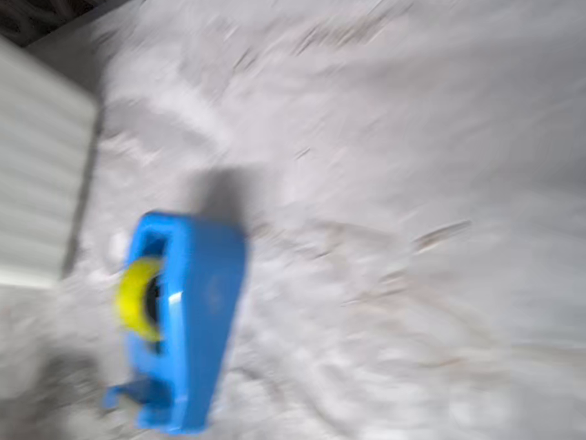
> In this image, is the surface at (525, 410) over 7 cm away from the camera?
yes
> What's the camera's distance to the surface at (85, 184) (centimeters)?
37.5 cm
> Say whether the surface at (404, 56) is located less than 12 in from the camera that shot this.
yes
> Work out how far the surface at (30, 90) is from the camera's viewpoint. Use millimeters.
322 mm
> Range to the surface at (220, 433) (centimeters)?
24.1 cm
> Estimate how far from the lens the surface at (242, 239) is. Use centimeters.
25.8 cm
